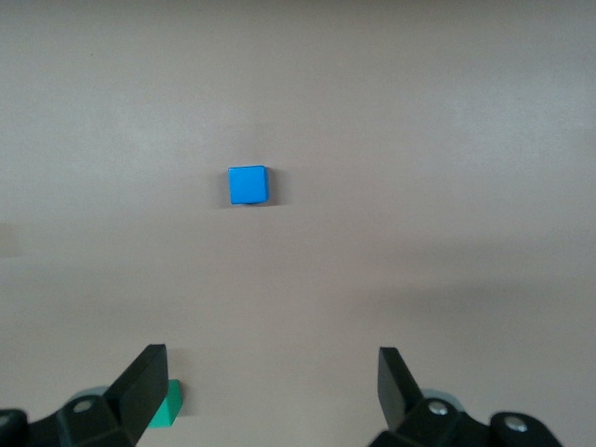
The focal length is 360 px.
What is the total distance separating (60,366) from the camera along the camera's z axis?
577 millimetres

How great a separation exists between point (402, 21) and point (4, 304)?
0.739 meters

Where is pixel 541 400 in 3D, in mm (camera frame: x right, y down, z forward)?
(391, 285, 578)

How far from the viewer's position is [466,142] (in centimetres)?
52.3

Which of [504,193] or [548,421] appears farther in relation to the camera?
[548,421]

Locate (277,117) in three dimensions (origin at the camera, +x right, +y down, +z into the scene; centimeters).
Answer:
(-3.4, -15.5, 52.0)

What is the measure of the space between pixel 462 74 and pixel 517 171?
0.164 meters

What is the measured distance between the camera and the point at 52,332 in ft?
1.867

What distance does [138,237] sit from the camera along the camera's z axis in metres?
0.546

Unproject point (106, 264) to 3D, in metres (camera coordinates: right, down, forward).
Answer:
(-0.299, 0.060, 0.553)

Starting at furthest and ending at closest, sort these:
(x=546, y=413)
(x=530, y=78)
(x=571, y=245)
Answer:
(x=546, y=413)
(x=571, y=245)
(x=530, y=78)

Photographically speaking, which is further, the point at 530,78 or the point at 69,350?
the point at 69,350

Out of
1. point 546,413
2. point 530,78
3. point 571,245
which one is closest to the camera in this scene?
point 530,78

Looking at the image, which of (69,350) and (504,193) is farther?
(69,350)

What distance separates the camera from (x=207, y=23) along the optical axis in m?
0.504

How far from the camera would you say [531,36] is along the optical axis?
50.2 cm

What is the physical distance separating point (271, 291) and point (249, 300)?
3.8 cm

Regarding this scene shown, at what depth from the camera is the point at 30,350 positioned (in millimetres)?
574

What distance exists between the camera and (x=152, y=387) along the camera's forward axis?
13.5 centimetres

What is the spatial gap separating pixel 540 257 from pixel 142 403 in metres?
0.595

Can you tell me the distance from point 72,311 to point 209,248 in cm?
24.5

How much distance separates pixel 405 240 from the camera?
54.4cm

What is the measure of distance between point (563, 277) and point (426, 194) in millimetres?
253
